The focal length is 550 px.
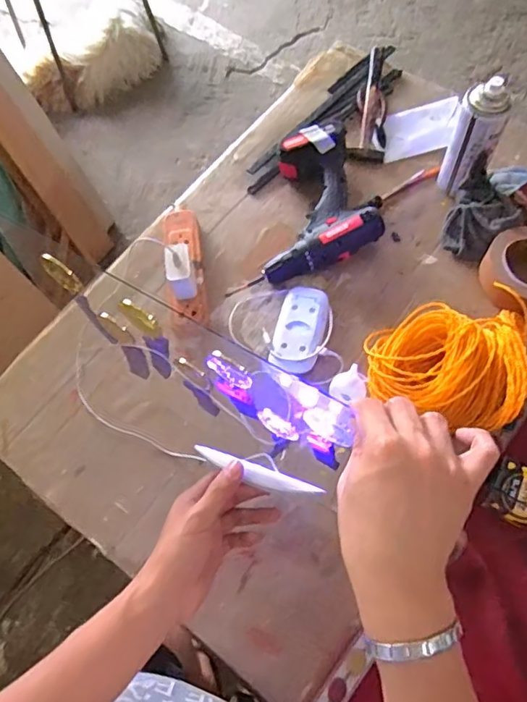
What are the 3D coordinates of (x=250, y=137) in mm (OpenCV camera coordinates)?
(-21, -356, 913)

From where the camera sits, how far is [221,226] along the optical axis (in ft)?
2.770

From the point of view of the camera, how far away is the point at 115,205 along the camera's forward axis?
180.8 centimetres

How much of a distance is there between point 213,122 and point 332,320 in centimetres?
146.5

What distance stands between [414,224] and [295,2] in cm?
183.1

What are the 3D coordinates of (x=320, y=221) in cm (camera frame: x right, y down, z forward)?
(8.3, -18.9, 80.0)

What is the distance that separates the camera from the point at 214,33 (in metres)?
2.146

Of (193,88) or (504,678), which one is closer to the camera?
(504,678)

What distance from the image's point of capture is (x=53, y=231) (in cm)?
153.7

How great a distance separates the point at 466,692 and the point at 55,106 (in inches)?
85.67

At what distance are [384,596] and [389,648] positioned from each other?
2.8 cm

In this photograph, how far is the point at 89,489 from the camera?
0.691 metres

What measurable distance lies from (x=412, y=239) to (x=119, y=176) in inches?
51.51

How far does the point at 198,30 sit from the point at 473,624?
2256 millimetres

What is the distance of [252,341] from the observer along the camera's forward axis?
0.773 m

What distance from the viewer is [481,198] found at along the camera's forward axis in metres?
0.813

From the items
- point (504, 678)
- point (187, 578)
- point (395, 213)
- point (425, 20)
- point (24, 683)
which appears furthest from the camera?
point (425, 20)

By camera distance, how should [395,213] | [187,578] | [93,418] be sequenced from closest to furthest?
[187,578] → [93,418] → [395,213]

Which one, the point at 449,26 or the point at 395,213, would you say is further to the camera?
the point at 449,26

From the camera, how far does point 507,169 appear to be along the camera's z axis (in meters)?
0.864

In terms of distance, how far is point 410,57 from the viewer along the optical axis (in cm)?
205.4

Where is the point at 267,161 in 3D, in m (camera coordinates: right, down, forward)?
(0.006, -0.305, 0.883)
